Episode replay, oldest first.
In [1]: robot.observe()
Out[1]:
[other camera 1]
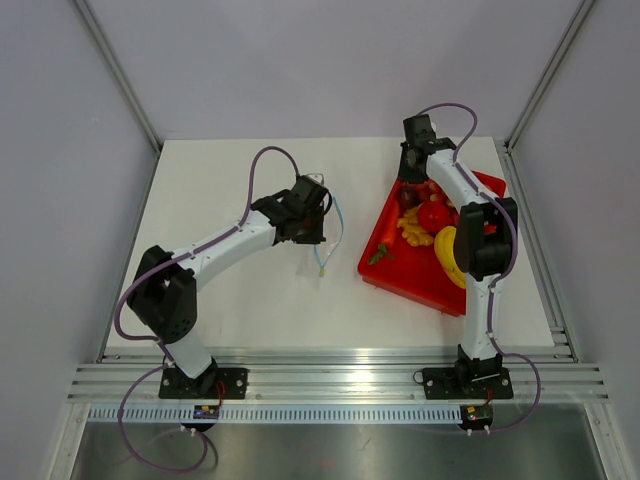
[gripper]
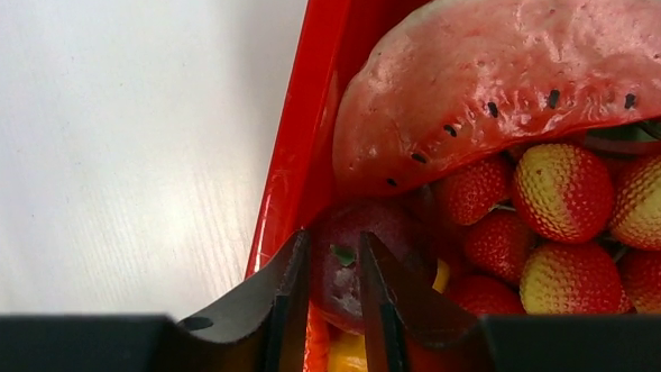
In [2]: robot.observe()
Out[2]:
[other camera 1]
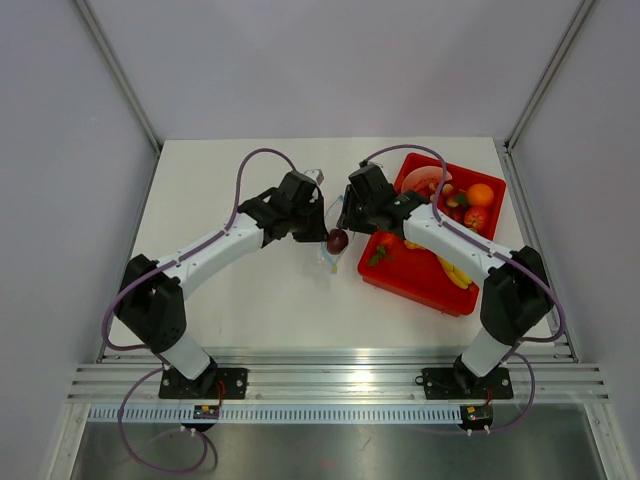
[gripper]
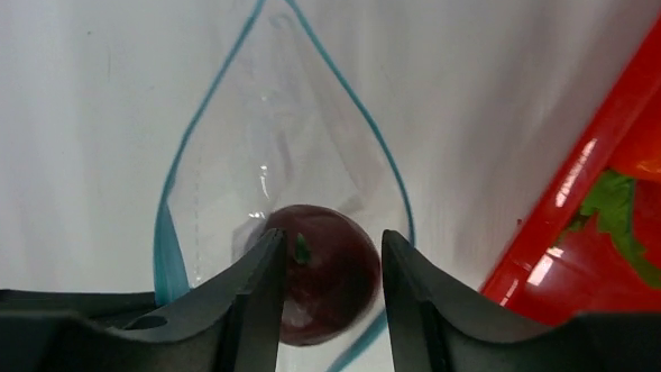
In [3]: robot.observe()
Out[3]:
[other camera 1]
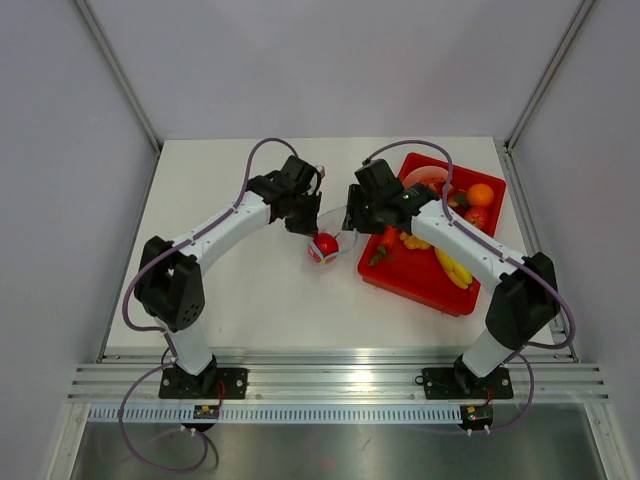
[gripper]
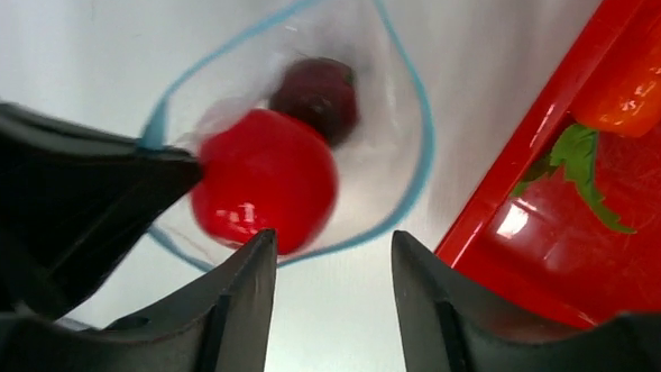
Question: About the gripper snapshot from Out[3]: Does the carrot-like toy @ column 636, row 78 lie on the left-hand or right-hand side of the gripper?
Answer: Right

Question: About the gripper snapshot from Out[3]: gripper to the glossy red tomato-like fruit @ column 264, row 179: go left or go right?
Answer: Left

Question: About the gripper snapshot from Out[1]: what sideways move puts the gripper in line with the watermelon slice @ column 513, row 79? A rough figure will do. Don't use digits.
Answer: Right seven centimetres

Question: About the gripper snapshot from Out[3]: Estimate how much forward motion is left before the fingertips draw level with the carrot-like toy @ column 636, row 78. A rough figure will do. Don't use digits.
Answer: Eight centimetres

